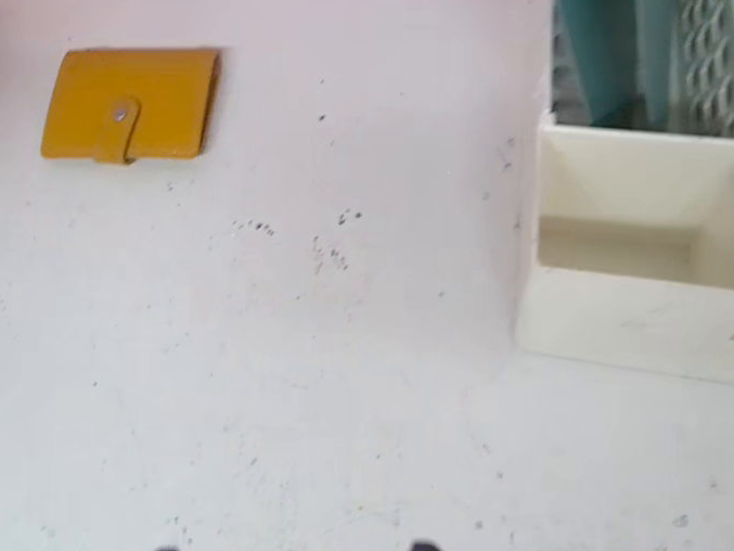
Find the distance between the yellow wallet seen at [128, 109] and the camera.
454 mm
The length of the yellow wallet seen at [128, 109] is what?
105 mm
